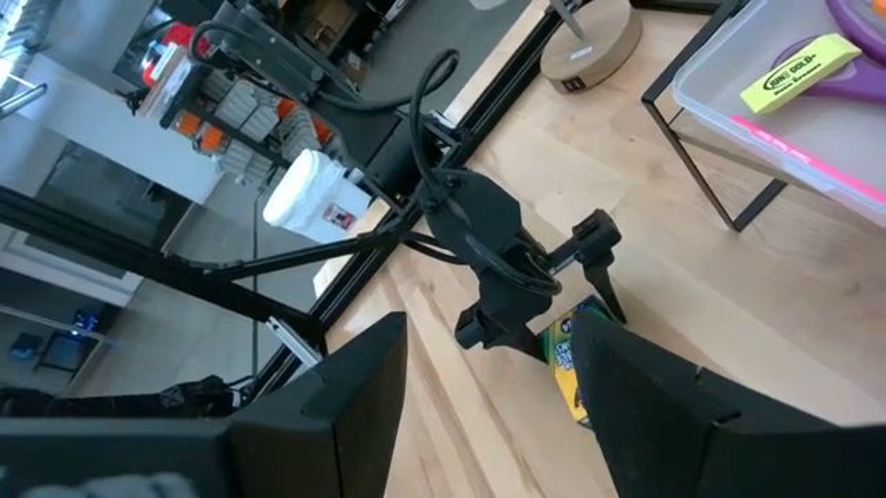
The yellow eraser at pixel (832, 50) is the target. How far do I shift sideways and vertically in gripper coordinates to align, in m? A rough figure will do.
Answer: To center the yellow eraser at pixel (832, 50) on the tool axis, the gripper moves 0.19 meters right and 0.07 meters up.
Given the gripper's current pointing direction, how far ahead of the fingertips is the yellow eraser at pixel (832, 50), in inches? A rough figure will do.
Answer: The yellow eraser at pixel (832, 50) is 6 inches ahead.
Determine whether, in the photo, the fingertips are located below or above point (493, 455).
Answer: In the photo, the fingertips are above point (493, 455).
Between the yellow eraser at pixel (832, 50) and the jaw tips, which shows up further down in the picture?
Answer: The jaw tips are further down in the picture.
